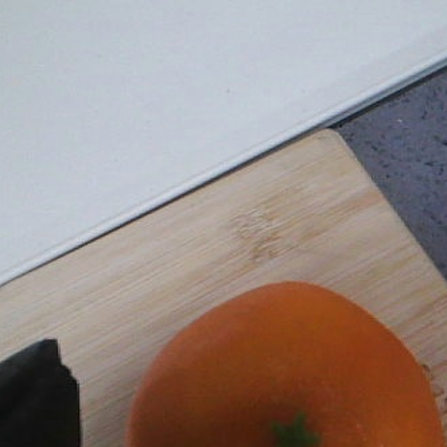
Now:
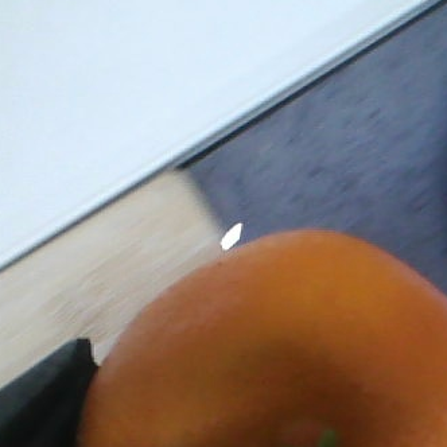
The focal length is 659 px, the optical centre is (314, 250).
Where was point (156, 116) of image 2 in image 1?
[308, 86]
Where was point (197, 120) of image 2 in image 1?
[347, 90]
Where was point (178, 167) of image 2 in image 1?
[329, 127]
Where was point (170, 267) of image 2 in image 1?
[331, 204]
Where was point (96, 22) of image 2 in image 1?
[254, 7]
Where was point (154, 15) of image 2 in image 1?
[304, 5]
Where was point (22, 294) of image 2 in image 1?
[204, 215]
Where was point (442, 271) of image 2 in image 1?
out of view
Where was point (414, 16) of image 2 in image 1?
out of view
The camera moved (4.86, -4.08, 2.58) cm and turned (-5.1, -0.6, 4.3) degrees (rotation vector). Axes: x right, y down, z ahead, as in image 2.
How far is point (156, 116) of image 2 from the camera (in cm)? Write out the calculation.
Match in image 1: (308, 86)
Lens distortion: small
With the camera's turn undone = (308, 86) rotated by (5.1, 0.6, -4.3) degrees = (300, 23)
Disparity in x = 300 - 156 = 144 px
Pixels from centre = 300 - 314 = -14 px
Depth = (focal length * move right - pixels from centre * move ahead) / disparity = (659 * 4.86 - (-14) * 2.58) / 144 = (3202.74 - (-36.12)) / 144 = 3238.86 / 144 = 22.5 cm
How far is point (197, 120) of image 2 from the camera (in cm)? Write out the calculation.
Match in image 1: (347, 90)
Lens distortion: small
With the camera's turn undone = (347, 90) rotated by (5.1, 0.6, -4.3) degrees = (340, 24)
Disparity in x = 340 - 197 = 143 px
Pixels from centre = 340 - 314 = 26 px
Depth = (focal length * move right - pixels from centre * move ahead) / disparity = (659 * 4.86 - 26 * 2.58) / 143 = (3202.74 - 67.08) / 143 = 3135.66 / 143 = 21.9 cm
